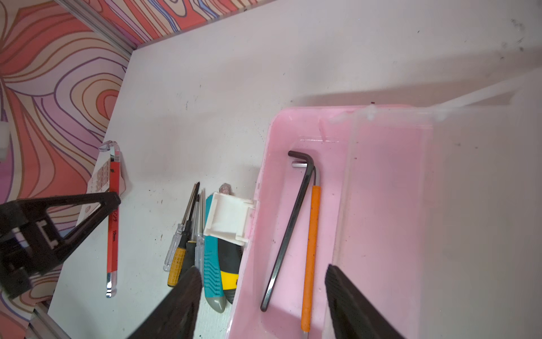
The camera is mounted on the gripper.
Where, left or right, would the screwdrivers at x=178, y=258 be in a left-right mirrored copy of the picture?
Right.
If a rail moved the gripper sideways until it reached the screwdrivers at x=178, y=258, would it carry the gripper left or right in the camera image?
Left.
